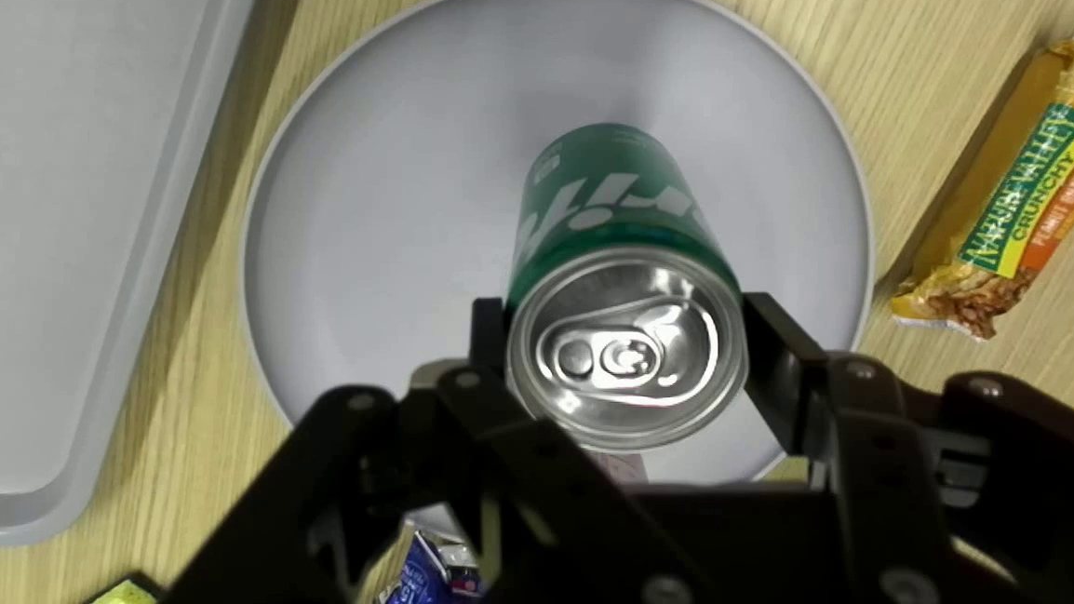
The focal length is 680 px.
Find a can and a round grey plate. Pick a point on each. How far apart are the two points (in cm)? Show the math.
Can: pixel (625, 330), depth ≈ 14.9 cm
Round grey plate: pixel (530, 56), depth ≈ 26.2 cm
Difference in the image plane ≈ 9.5 cm
Depth difference = 26.2 - 14.9 = 11.3 cm
Straight-line distance = √(difference in the image plane² + depth difference²) = √(9.5² + 11.3²) = 14.8 cm
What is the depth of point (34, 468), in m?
0.332
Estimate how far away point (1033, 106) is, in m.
0.258
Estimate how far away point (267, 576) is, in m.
0.080
